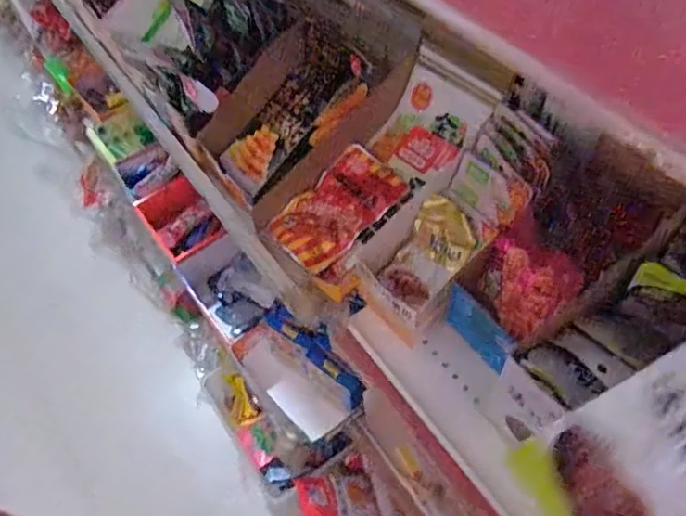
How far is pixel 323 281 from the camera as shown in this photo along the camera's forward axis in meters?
0.56

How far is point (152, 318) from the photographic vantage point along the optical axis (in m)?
1.72

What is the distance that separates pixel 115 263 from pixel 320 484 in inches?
42.79

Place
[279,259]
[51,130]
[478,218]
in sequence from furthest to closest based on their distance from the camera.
[51,130], [279,259], [478,218]

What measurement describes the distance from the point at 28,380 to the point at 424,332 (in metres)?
1.57

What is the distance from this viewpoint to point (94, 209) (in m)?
1.49

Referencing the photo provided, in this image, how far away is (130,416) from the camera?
5.585 ft

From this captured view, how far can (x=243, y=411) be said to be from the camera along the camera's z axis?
104.8cm

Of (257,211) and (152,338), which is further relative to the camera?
(152,338)

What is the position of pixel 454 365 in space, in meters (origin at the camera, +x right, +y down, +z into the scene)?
(0.107, 0.103, 0.530)

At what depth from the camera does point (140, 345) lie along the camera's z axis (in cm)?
172.5

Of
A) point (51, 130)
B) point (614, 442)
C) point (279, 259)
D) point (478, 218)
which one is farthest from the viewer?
point (51, 130)

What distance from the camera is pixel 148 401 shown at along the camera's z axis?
5.708 feet

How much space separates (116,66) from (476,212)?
0.52 meters

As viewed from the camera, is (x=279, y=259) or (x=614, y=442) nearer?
(x=614, y=442)

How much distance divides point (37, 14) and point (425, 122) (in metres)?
1.09

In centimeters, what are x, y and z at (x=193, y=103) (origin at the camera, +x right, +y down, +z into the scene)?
(-16.0, -16.5, 59.0)

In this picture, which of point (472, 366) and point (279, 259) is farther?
point (279, 259)

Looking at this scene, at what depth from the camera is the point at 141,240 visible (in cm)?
134.9

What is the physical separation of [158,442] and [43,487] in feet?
1.15

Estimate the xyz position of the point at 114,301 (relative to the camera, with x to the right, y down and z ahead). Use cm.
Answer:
(-70.9, 13.4, 171.2)

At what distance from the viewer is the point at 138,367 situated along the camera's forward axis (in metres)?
1.72

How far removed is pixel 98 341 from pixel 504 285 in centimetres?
154.0
